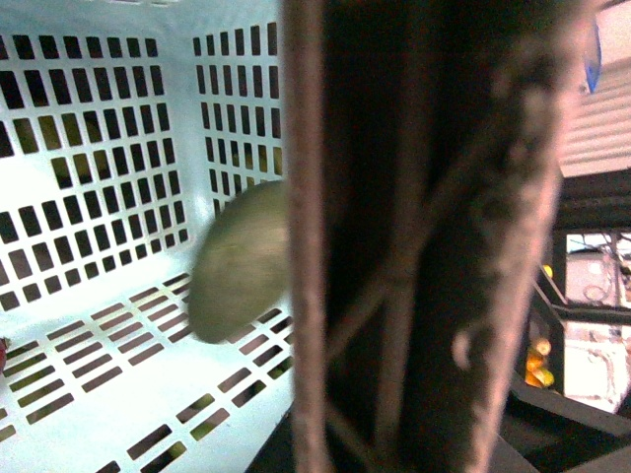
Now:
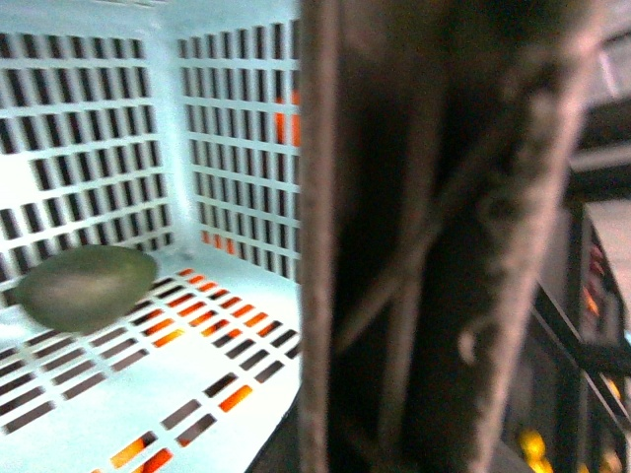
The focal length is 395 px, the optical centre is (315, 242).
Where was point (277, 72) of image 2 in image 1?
out of view
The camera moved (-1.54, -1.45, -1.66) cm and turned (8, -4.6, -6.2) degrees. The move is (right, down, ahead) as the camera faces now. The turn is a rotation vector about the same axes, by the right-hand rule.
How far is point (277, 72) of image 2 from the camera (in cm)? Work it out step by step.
Match in image 1: out of view, so can't triangulate
Estimated depth ≈ 26.5 cm
